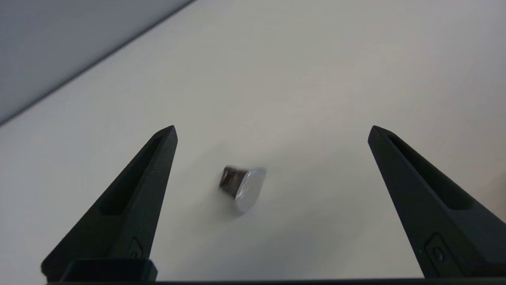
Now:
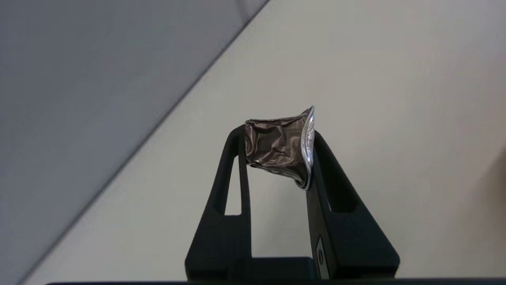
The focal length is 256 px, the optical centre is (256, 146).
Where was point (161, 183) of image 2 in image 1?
[172, 72]
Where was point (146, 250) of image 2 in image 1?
[136, 143]
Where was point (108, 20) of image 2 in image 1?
out of view
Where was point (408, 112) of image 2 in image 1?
[471, 78]
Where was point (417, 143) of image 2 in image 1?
[468, 112]
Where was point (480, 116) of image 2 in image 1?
out of view
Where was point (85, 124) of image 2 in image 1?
out of view
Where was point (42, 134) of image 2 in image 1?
out of view
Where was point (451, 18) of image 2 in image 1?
out of view
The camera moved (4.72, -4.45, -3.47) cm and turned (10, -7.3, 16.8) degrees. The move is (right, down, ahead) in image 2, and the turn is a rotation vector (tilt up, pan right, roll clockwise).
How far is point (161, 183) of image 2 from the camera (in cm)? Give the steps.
Same point in image 1: (172, 72)
Lens distortion: small
With the camera's turn undone = (172, 72) rotated by (-10, 7.3, -16.8) degrees = (198, 141)
Shift in y = 141 - 183 = -42 px
Pixels from centre = 141 - 146 = -5 px
Depth = (focal length × move down - pixels from centre × move ahead) / shift = (256 × (-4.45) - (-5) × (-3.47)) / (-42) = (-1139.2 - 17.35) / (-42) = -1156.55 / (-42) = 27.5 cm
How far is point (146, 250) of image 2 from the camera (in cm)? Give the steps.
Same point in image 1: (136, 143)
Lens distortion: small
With the camera's turn undone = (136, 143) rotated by (-10, 7.3, -16.8) degrees = (182, 216)
Shift in x = 182 - 146 = 36 px
Pixels from centre = 182 - 256 = -74 px
Depth = (focal length × move right - pixels from centre × move ahead) / shift = (256 × 4.72 - (-74) × (-3.47)) / 36 = (1208.32 - 256.78) / 36 = 951.54 / 36 = 26.4 cm
